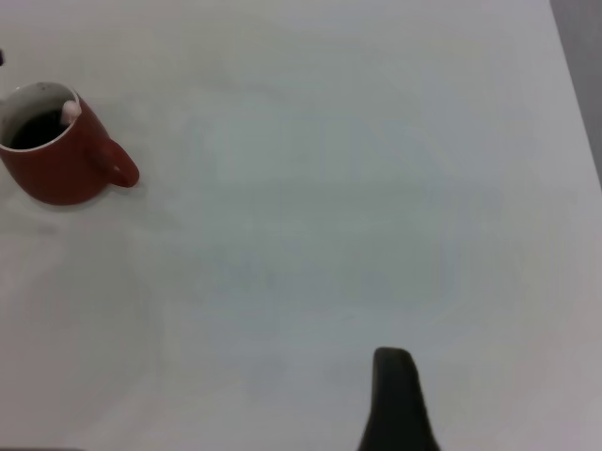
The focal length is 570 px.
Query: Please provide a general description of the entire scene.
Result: A cup with a handle sits near the left edge of a pale, smooth surface that is otherwise mostly empty. A narrow object, which is probably part of the gripper, extends into view from the bottom edge.
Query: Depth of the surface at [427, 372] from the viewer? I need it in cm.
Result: 47.9
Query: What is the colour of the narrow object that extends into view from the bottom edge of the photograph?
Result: The narrow object is black.
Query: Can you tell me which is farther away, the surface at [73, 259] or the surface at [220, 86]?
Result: surface at [220, 86]
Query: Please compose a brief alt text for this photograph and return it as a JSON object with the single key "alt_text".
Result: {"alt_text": "A cup with a handle on a mostly empty, pale surface, viewed from above at an angle."}
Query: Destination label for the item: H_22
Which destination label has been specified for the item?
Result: The specified destination label is H_22.
